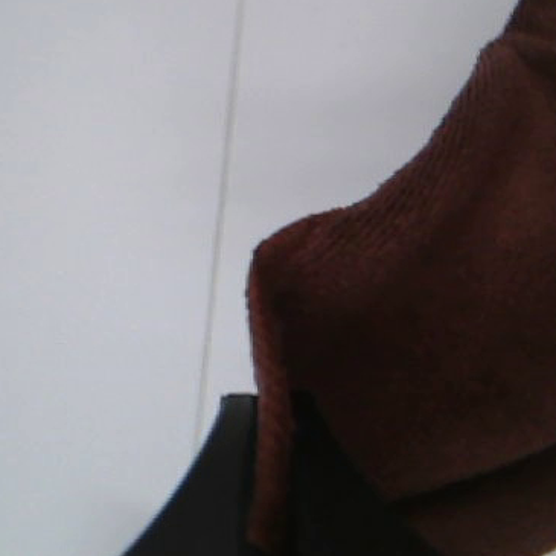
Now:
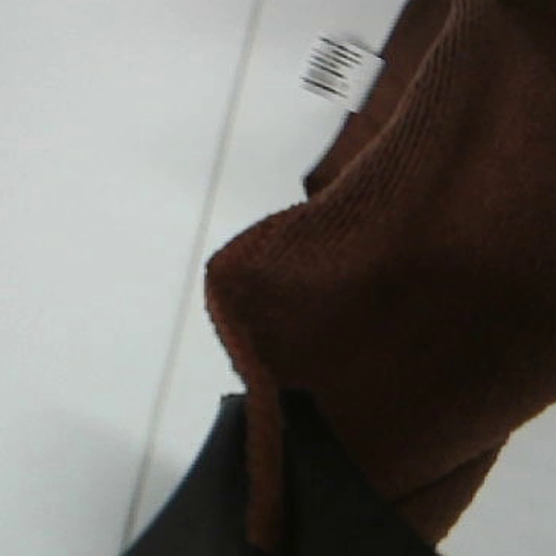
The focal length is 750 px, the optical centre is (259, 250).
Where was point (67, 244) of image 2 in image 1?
[100, 356]
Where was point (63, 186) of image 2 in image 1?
[94, 312]
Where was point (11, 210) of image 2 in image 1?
[52, 335]
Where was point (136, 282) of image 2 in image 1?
[158, 380]
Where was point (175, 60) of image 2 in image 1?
[178, 213]
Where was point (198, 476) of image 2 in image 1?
on the gripper
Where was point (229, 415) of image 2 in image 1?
on the gripper
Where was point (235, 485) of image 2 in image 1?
on the gripper
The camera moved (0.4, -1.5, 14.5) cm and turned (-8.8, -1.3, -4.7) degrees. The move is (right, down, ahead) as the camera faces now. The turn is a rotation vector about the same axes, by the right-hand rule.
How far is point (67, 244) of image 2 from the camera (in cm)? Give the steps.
Match in image 1: (100, 356)
Lens distortion: small
Without the rotation = (100, 356) rotated by (8.8, 1.3, 4.7) degrees = (116, 228)
Shift in x = 116 - 67 = 49 px
Pixels from centre = 116 - 259 = -143 px
Depth = (focal length * move right - pixels from centre * move ahead) / shift = (750 * 0.4 - (-143) * 14.5) / 49 = (300 - (-2073.5)) / 49 = 2373.5 / 49 = 48.4 cm
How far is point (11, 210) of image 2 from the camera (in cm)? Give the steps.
Match in image 1: (52, 335)
Lens distortion: small
Without the rotation = (52, 335) rotated by (8.8, 1.3, 4.7) degrees = (69, 203)
Shift in x = 69 - 11 = 58 px
Pixels from centre = 69 - 259 = -190 px
Depth = (focal length * move right - pixels from centre * move ahead) / shift = (750 * 0.4 - (-190) * 14.5) / 58 = (300 - (-2755)) / 58 = 3055 / 58 = 52.7 cm
